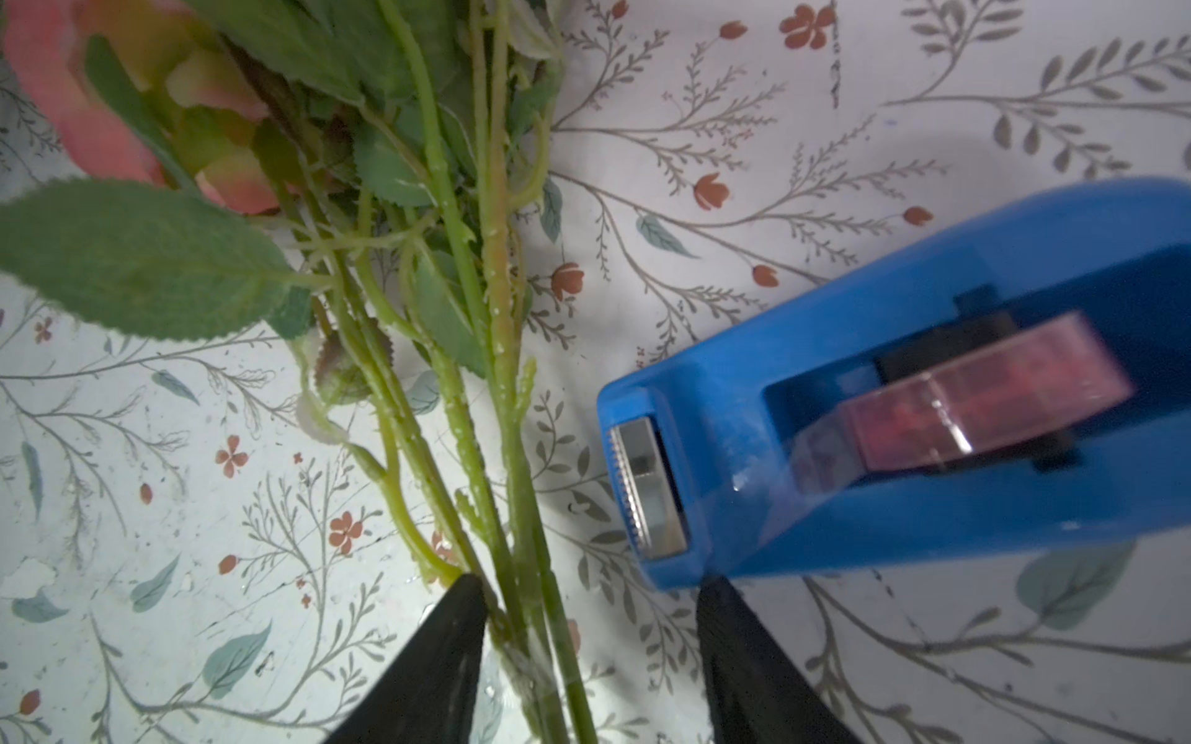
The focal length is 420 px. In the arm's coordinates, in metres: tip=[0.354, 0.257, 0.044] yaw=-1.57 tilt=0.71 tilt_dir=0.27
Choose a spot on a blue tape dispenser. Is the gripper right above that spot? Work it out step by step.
Blue tape dispenser: at (953, 407)
Where the gripper would land: (614, 570)
Error right in the picture: about 0.064 m
Error up in the picture: about 0.038 m
Picture right, in the arm's axes = (cos(yaw), sin(yaw)) = (cos(-1.57), sin(-1.57)) = (0.001, -1.000)
Picture up, in the arm's axes = (-sin(yaw), cos(yaw)) = (1.000, 0.001)
Move = error right * picture right + error up * picture up = 0.064 * (0.001, -1.000) + 0.038 * (1.000, 0.001) = (0.038, -0.064) m
Goal = tip + move = (0.354, 0.257) + (0.038, -0.064) = (0.392, 0.193) m
Distance to move = sqrt(0.038^2 + (-0.064)^2) = 0.074 m
Lined up (within 0.02 m)? 0.074 >= 0.02, so no
